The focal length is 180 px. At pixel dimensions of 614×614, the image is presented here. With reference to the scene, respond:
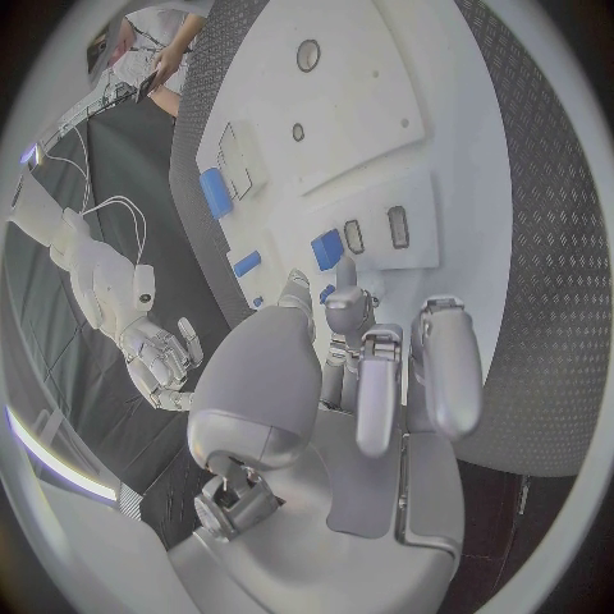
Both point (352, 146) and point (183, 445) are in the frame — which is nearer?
point (352, 146)

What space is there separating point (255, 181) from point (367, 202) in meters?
0.12

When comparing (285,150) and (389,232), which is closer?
(389,232)

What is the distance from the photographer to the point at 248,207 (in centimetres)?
21.4

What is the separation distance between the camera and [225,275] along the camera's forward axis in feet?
1.35

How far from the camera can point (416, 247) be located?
0.10 m

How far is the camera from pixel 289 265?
209 mm

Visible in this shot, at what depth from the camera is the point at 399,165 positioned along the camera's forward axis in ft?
0.29

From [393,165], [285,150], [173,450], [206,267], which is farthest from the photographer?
[173,450]

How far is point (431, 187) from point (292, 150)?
114 mm

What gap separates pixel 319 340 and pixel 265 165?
0.631 ft

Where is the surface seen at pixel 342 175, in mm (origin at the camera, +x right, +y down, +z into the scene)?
(24, -79, 116)

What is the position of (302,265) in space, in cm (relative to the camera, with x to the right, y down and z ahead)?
(-0.8, -3.7, 19.5)

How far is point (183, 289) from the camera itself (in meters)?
0.94

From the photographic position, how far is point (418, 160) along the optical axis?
78 mm

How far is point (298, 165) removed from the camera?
0.13 metres

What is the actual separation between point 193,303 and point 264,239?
102.3 cm

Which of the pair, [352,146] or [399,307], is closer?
[352,146]

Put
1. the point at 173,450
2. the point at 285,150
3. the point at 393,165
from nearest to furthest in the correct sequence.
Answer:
the point at 393,165
the point at 285,150
the point at 173,450

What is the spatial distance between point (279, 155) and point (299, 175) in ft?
0.10

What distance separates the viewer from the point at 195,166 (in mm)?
275

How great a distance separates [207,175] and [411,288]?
0.28m

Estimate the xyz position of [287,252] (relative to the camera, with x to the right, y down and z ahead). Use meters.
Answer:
(-0.027, -0.051, 0.202)
